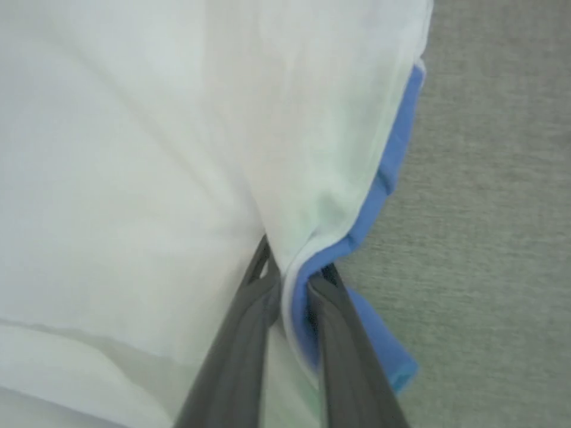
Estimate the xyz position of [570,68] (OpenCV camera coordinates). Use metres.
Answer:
(0.094, -0.048, 0.093)

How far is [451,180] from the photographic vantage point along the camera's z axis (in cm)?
9.8

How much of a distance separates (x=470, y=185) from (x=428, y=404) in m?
0.077

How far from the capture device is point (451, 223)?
99 mm

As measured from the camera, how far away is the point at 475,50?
0.315 ft

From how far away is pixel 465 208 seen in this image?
0.322 ft

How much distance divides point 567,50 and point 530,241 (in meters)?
0.065

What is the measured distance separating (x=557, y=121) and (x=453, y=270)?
0.195 ft

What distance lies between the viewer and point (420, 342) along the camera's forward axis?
0.101 meters

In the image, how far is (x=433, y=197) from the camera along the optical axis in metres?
0.099

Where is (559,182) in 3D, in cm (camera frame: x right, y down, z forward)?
(9.0, -1.0, 9.4)

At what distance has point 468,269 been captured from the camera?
0.325 ft

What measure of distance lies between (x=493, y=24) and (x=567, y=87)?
0.032 metres

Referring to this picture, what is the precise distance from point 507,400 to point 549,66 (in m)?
0.113

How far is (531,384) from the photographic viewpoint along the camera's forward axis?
0.315 feet

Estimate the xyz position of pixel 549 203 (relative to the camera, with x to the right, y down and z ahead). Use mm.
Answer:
(86, -4, 95)

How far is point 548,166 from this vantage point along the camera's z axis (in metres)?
0.094

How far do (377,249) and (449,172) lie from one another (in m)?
0.035
